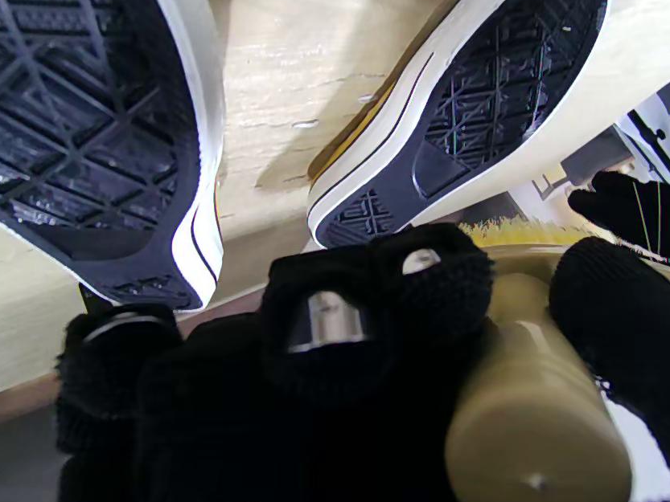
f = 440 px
- Which has the lower depth value, point (622, 99) or the wooden-handled brush at (527, 383)?
- The wooden-handled brush at (527, 383) is nearer.
- what is distance of point (344, 291) to the camera
- Estimated at 0.081 m.
- Is point (365, 318) at a shallower depth than point (540, 145)?
- Yes.
